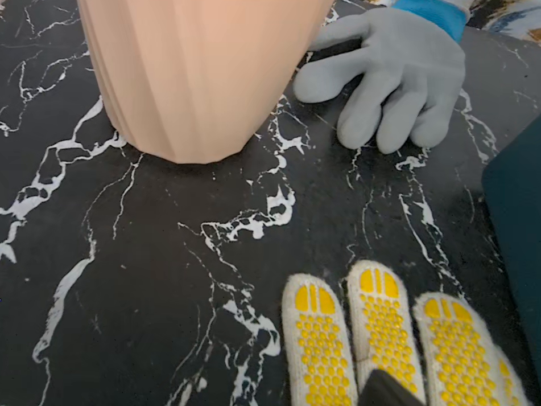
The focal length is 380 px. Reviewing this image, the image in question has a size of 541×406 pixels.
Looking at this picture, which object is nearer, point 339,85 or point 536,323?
point 536,323

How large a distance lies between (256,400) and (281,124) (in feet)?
0.533

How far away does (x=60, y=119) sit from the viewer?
0.215 m

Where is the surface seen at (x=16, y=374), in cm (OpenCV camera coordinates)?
(-10.4, 6.7, 14.1)

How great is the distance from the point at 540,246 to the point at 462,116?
0.413 ft

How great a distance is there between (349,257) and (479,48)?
0.275 meters

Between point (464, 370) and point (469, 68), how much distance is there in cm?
26.2

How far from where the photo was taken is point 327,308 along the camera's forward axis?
199mm

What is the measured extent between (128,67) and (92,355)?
120 mm

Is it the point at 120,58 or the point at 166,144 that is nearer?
the point at 120,58

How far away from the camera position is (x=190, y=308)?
0.181m

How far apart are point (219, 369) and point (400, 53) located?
0.816 feet

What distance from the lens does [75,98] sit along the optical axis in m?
0.228

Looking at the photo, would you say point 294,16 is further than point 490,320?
No

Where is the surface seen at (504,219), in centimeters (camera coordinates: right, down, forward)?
(12.8, 0.7, 25.9)

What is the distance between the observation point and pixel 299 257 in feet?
0.708

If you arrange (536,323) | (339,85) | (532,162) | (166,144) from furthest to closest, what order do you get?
1. (339,85)
2. (532,162)
3. (536,323)
4. (166,144)

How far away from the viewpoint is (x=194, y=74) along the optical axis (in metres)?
0.159

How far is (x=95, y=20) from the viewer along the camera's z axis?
15.0cm

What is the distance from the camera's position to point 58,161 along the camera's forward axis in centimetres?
20.0

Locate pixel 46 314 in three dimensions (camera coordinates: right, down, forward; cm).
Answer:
(-10.1, 4.8, 15.7)

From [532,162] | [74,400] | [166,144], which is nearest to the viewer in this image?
[74,400]

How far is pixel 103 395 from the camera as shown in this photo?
0.491 feet
